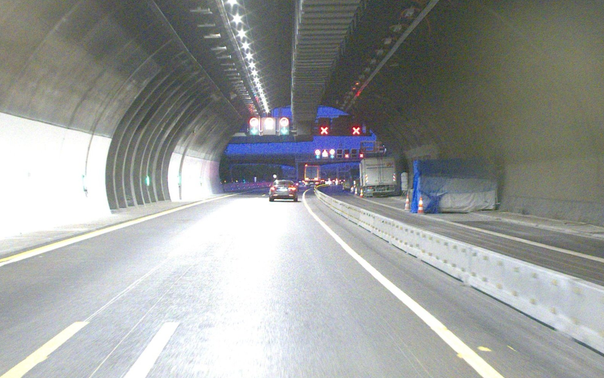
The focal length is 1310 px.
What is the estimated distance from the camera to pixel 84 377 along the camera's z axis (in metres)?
9.99

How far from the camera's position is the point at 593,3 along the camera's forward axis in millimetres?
33722

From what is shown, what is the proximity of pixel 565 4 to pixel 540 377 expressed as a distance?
88.6ft

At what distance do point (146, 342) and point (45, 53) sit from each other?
19.9m

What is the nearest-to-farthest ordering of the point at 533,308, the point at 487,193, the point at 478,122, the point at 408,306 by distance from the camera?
1. the point at 533,308
2. the point at 408,306
3. the point at 487,193
4. the point at 478,122

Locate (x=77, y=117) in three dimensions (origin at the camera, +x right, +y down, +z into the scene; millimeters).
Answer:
(-6842, -2175, 39894)

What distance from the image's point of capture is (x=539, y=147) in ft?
173

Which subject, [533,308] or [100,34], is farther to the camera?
[100,34]

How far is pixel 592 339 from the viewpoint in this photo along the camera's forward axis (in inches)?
465

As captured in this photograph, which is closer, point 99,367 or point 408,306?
point 99,367

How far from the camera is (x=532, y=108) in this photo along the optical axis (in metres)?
50.8

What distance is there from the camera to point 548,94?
4684cm

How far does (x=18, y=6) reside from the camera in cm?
2582

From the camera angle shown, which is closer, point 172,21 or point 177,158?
point 172,21

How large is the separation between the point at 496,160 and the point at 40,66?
3103 cm

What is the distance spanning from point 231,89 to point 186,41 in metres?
25.8

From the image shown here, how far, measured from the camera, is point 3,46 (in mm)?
27136

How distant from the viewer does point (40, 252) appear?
2551 centimetres

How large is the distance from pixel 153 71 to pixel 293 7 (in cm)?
637

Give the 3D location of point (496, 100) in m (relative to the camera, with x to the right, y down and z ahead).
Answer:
(8.41, -3.78, 56.83)

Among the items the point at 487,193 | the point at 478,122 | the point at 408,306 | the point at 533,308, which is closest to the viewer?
the point at 533,308

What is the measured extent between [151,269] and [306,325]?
27.5ft

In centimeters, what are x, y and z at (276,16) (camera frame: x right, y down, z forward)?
(-102, -677, 5191)
